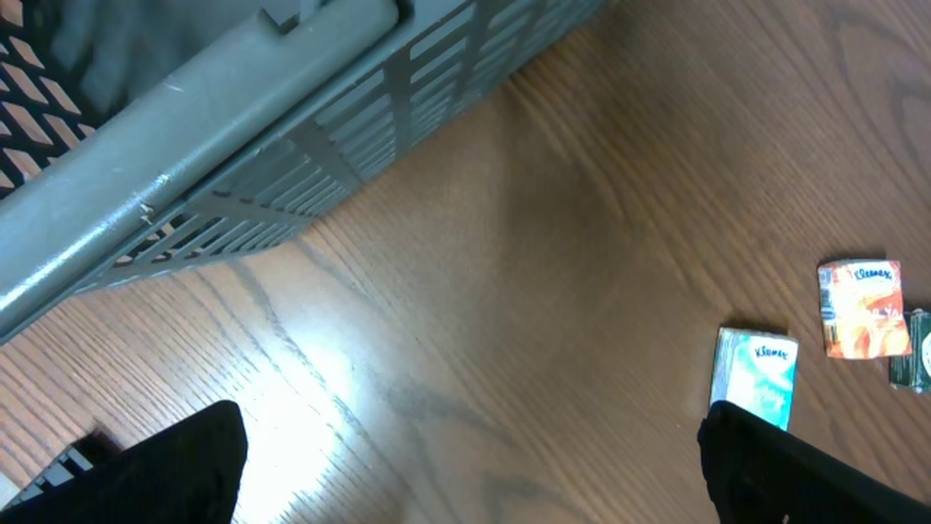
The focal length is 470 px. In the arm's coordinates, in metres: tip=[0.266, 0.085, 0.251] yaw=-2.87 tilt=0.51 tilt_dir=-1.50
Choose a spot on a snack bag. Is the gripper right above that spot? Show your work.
Snack bag: pixel (861, 283)
Going straight down, the gripper lands at: (428, 323)
Gap right in the picture ~ 0.326 m
Gap up in the picture ~ 0.033 m
Picture right, in the arm's axes = (cos(yaw), sin(yaw)) = (cos(-2.87), sin(-2.87)) = (-0.963, -0.268)
Picture up, in the arm's axes = (-sin(yaw), cos(yaw)) = (0.268, -0.963)
Move = gap right * picture right + gap up * picture up = 0.326 * (-0.963, -0.268) + 0.033 * (0.268, -0.963) = (-0.305, -0.119) m
New position = tip + move = (0.266, 0.085) + (-0.305, -0.119) = (-0.039, -0.034) m
Distance to move = sqrt((-0.305)**2 + (-0.119)**2) = 0.327 m
Lined up (within 0.02 m)? 0.327 >= 0.02, so no
